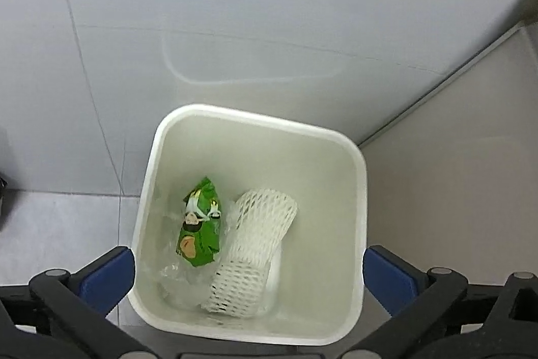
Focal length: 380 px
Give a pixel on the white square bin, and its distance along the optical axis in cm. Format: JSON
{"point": [349, 168], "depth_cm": 34.6}
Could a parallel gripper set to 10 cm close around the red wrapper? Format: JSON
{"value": null}
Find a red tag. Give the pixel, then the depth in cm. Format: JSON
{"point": null, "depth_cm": null}
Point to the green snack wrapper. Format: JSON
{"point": [201, 229]}
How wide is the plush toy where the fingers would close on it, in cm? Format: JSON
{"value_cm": null}
